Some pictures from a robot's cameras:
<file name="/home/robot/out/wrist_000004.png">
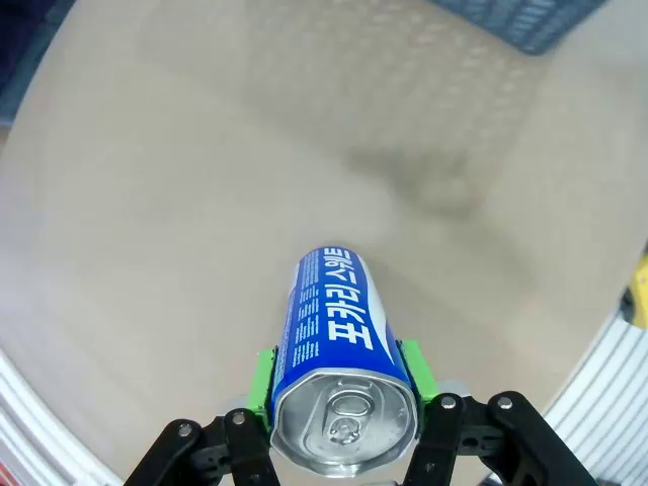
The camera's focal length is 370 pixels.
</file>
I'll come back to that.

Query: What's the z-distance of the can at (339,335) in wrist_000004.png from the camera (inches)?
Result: ~4.7 inches.
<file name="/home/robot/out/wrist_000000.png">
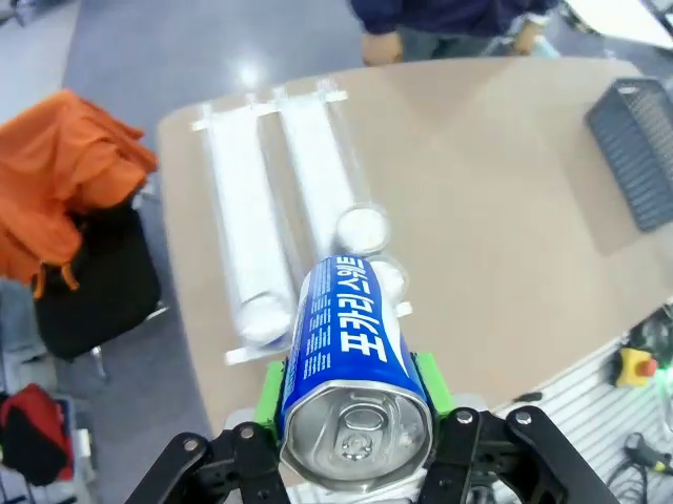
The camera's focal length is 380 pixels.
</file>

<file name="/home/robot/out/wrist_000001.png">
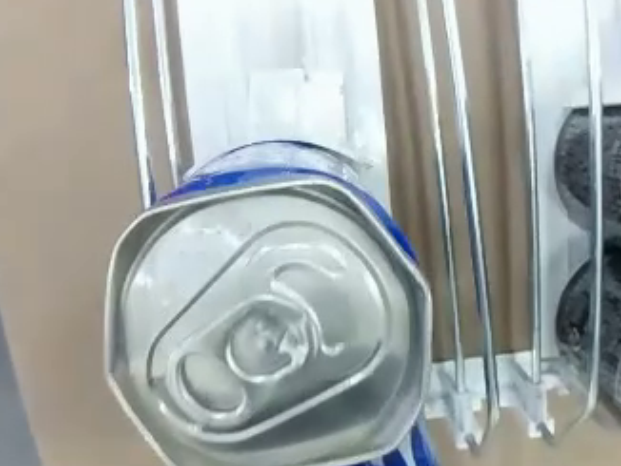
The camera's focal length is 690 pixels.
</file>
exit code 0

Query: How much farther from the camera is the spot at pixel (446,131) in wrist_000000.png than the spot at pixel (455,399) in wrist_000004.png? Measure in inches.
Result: 19.6 inches.
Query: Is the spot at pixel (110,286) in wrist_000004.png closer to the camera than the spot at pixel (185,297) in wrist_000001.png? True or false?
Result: False.
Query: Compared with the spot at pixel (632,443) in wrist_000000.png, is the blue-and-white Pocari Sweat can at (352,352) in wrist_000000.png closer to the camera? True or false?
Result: True.
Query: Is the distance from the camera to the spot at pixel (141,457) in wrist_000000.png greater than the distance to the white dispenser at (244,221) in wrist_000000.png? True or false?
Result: True.
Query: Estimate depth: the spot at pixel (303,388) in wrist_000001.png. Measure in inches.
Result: ~4.1 inches.
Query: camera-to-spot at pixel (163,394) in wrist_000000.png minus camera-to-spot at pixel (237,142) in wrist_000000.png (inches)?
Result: ~28.4 inches.
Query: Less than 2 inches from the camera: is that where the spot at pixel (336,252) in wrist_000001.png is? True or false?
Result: False.
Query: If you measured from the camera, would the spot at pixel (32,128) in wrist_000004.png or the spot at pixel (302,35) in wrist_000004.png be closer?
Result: The spot at pixel (302,35) in wrist_000004.png.
